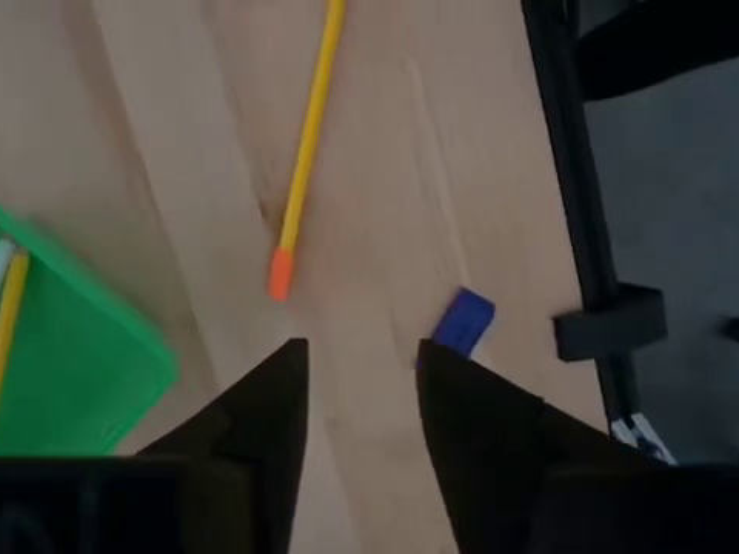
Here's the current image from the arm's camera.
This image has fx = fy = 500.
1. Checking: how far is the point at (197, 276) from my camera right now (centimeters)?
It's roughly 23.9 cm from the lens.
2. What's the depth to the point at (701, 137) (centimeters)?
The depth is 119.5 cm.
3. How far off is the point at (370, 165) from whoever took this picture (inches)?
About 9.7 in.
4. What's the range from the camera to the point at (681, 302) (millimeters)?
I'd say 1244 mm.
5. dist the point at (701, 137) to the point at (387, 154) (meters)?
Around 1.230 m, point to point.
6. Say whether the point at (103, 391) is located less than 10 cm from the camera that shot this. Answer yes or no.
No
